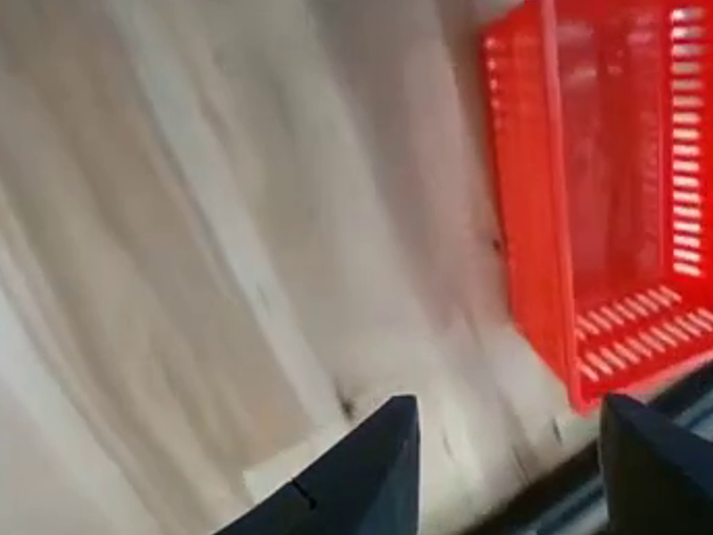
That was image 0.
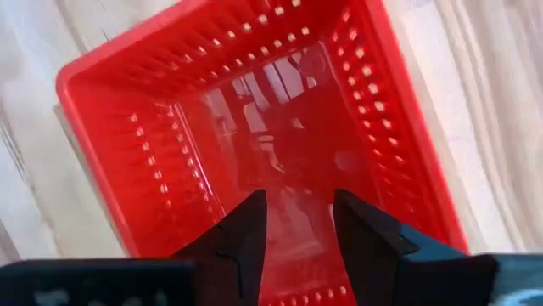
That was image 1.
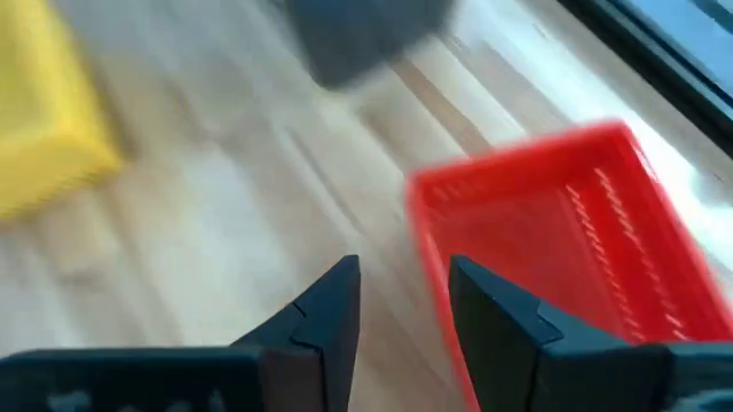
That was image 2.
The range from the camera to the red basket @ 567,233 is 23 cm.
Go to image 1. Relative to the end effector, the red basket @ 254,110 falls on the left.
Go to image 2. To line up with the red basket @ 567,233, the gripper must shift right.
